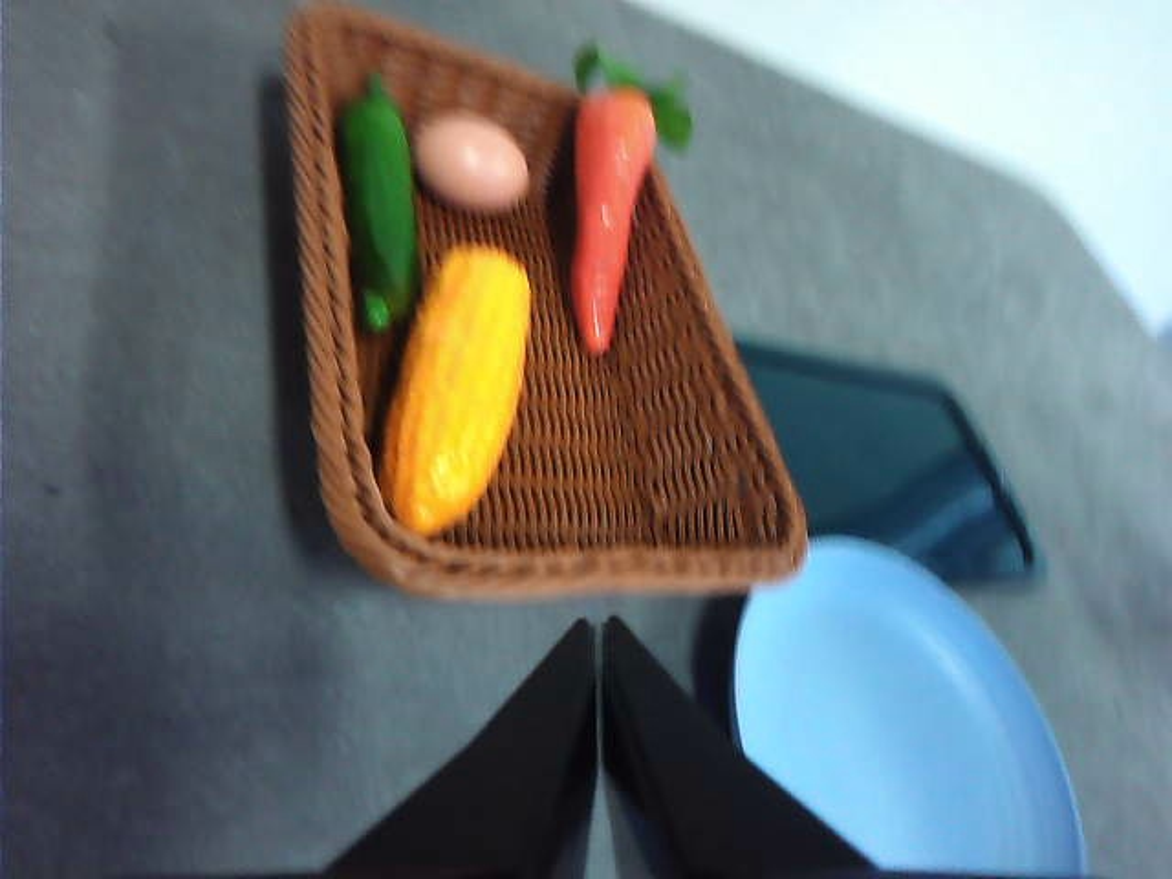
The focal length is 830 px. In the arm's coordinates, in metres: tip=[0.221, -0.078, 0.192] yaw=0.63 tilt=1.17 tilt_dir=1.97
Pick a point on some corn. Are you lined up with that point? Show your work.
Corn: pixel (458, 385)
Where the gripper would land if lowered straight down: below the image
Offset right in the image ≈ 0.002 m
Offset up in the image ≈ 0.163 m
Image right, in the arm's axes = (cos(yaw), sin(yaw)) = (cos(0.63), sin(0.63)) = (0.808, 0.589)
Image up, in the arm's axes = (-sin(yaw), cos(yaw)) = (-0.589, 0.808)
Move = offset right · image right + offset up · image up = 0.002 · (0.808, 0.589) + 0.163 · (-0.589, 0.808) = (-0.094, 0.133) m
Target = tip + move = (0.221, -0.078) + (-0.094, 0.133) = (0.127, 0.055) m
Length of the move = √((-0.094)² + 0.133²) = 0.163 m
Lined up (within 0.02 m)? 0.163 ≥ 0.02, so no
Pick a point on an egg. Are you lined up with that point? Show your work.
Egg: pixel (473, 162)
Where the gripper would land if lowered straight down: below the image
Offset right in the image ≈ -0.007 m
Offset up in the image ≈ 0.335 m
Image right, in the arm's axes = (cos(yaw), sin(yaw)) = (cos(0.63), sin(0.63)) = (0.808, 0.589)
Image up, in the arm's axes = (-sin(yaw), cos(yaw)) = (-0.589, 0.808)
Move = offset right · image right + offset up · image up = -0.007 · (0.808, 0.589) + 0.335 · (-0.589, 0.808) = (-0.203, 0.267) m
Target = tip + move = (0.221, -0.078) + (-0.203, 0.267) = (0.018, 0.189) m
Length of the move = √((-0.203)² + 0.267²) = 0.335 m
Lined up (within 0.02 m)? 0.335 ≥ 0.02, so no
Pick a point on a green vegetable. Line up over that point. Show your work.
Green vegetable: pixel (381, 191)
Where the gripper would land if lowered straight down: below the image
Offset right in the image ≈ -0.045 m
Offset up in the image ≈ 0.273 m
Image right, in the arm's axes = (cos(yaw), sin(yaw)) = (cos(0.63), sin(0.63)) = (0.808, 0.589)
Image up, in the arm's axes = (-sin(yaw), cos(yaw)) = (-0.589, 0.808)
Move = offset right · image right + offset up · image up = -0.045 · (0.808, 0.589) + 0.273 · (-0.589, 0.808) = (-0.197, 0.194) m
Target = tip + move = (0.221, -0.078) + (-0.197, 0.194) = (0.024, 0.116) m
Length of the move = √((-0.197)² + 0.194²) = 0.276 m
Lined up before the move (within 0.02 m)? 0.276 ≥ 0.02, so no
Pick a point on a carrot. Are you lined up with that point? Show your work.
Carrot: pixel (610, 204)
Where the gripper would land if lowered straight down: below the image
Offset right in the image ≈ 0.066 m
Offset up in the image ≈ 0.332 m
Image right, in the arm's axes = (cos(yaw), sin(yaw)) = (cos(0.63), sin(0.63)) = (0.808, 0.589)
Image up, in the arm's axes = (-sin(yaw), cos(yaw)) = (-0.589, 0.808)
Move = offset right · image right + offset up · image up = 0.066 · (0.808, 0.589) + 0.332 · (-0.589, 0.808) = (-0.142, 0.307) m
Target = tip + move = (0.221, -0.078) + (-0.142, 0.307) = (0.079, 0.229) m
Length of the move = √((-0.142)² + 0.307²) = 0.338 m
Lined up (within 0.02 m)? 0.338 ≥ 0.02, so no
